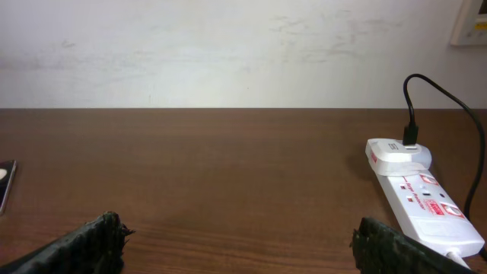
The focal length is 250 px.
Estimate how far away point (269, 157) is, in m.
0.43
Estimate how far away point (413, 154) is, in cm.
32.1
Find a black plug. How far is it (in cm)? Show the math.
Location: (409, 137)
Edge pixels: (408, 144), (412, 122)
Size in pixels = sqrt((412 - 408)^2 + (144 - 122)^2) = 22 px
Actual size: about 3.1 cm
Depth = focal length * actual size / size in pixels = 250 * 3.1 / 22 = 35.2 cm
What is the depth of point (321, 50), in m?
0.55
